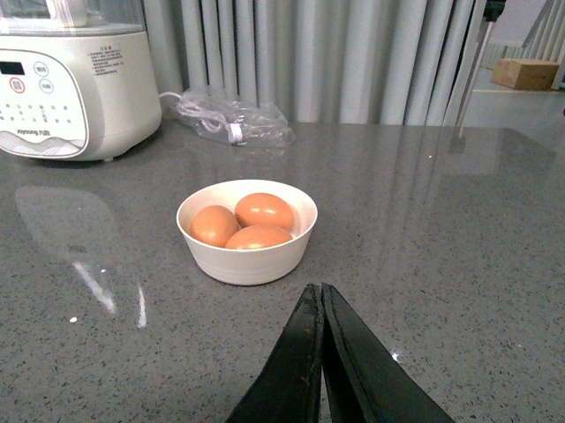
Input: Which is closer: the point at 85,85, the point at 146,383?
Output: point at 146,383
Input: Figure out whether the point at 146,126 or the point at 367,104 is nearer the camera.
Output: point at 146,126
Input: Tell me the distance between the point at 99,157 and the point at 85,85. In inches, please. Leave out the unit.
Output: 4.0
Input: Say the depth of the point at 201,153. In inches, please. Leave out the unit.
Output: 21.6
Input: Is the point at 288,159 less than 30 inches out from the lens? Yes or no?
Output: Yes.
Input: Give me the range from the camera to the point at 99,157. In inches, please. Leave out the unit.
Output: 19.4
